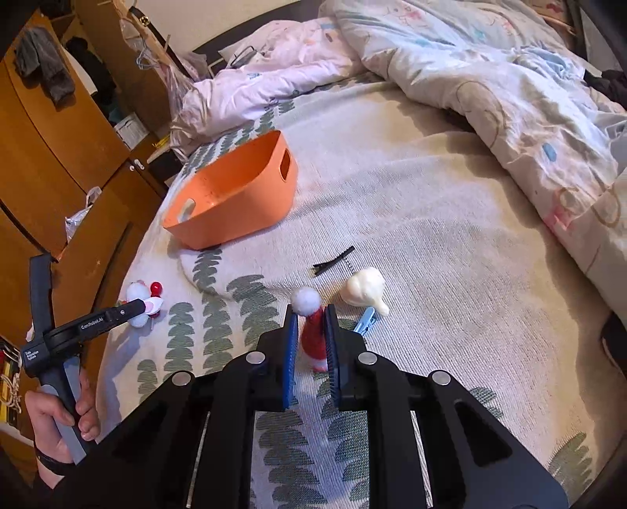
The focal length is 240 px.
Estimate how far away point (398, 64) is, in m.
0.380
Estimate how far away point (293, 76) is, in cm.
55.6
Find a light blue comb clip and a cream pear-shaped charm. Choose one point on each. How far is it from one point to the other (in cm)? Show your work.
Light blue comb clip: at (368, 318), depth ≈ 16.8 cm
Cream pear-shaped charm: at (364, 287), depth ≈ 16.7 cm
Difference in the image plane ≈ 2.4 cm
Depth difference = 16.8 - 16.7 = 0.1 cm
Total distance = √(difference in the image plane² + depth difference²) = √(2.4² + 0.1²) = 2.4 cm
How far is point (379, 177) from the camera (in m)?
0.259
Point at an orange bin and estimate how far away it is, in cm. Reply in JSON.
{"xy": [242, 193], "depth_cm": 23.6}
